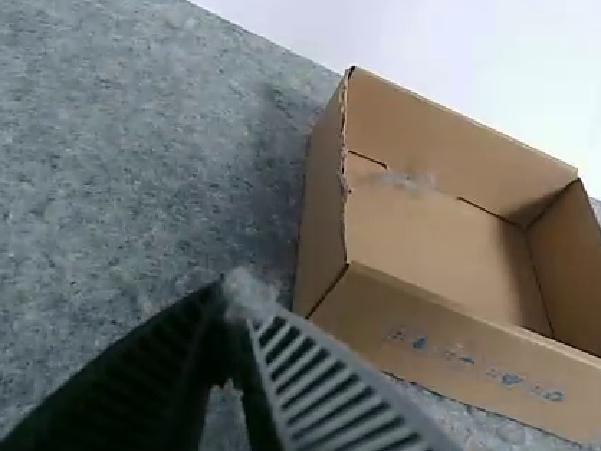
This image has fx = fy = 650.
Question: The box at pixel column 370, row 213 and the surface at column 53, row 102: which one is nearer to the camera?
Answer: The surface at column 53, row 102.

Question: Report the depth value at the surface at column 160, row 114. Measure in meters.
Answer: 0.33 m.

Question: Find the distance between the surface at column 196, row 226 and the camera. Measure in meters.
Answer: 0.29 m.

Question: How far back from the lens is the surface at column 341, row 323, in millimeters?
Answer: 261 mm.

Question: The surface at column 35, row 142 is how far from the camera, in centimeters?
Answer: 28 cm.

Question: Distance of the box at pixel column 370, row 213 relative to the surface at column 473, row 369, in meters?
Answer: 0.11 m.

